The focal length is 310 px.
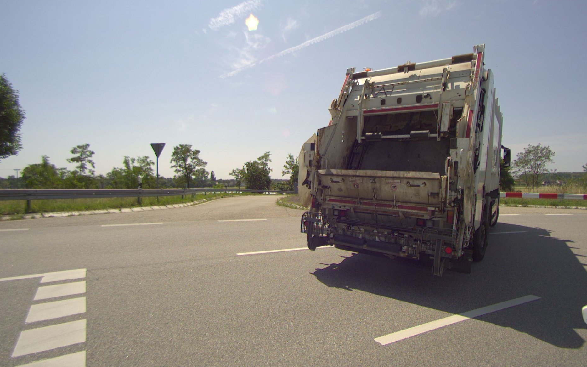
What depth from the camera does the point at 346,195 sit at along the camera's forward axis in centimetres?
476

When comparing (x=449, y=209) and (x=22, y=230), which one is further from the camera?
(x=22, y=230)

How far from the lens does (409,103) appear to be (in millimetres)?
5079

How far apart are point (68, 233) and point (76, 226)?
96cm

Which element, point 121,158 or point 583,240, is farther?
point 121,158

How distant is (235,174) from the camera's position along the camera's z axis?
5409cm

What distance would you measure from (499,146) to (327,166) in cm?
693

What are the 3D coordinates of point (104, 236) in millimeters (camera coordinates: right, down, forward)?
(-4220, 1128, 6948)

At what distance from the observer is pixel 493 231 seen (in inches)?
351

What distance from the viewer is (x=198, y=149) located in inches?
1635

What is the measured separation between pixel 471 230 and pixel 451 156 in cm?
238

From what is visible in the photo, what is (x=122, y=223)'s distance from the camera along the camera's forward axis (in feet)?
28.1

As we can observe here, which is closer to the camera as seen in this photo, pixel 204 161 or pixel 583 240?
pixel 583 240

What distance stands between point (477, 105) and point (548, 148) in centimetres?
3380

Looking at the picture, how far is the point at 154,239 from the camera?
6952 millimetres

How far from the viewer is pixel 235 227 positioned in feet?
27.6

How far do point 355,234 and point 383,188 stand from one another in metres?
0.75

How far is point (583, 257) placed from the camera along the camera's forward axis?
6131 mm

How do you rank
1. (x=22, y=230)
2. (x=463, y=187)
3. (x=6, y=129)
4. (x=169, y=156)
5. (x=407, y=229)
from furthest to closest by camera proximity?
(x=169, y=156) > (x=6, y=129) > (x=22, y=230) > (x=407, y=229) > (x=463, y=187)

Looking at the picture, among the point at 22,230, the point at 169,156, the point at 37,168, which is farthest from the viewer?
the point at 169,156

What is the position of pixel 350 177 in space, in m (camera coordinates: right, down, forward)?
(0.84, -0.08, 4.51)

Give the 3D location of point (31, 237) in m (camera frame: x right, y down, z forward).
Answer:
(-5.48, 1.09, 6.55)

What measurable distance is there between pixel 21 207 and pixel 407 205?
11.2m
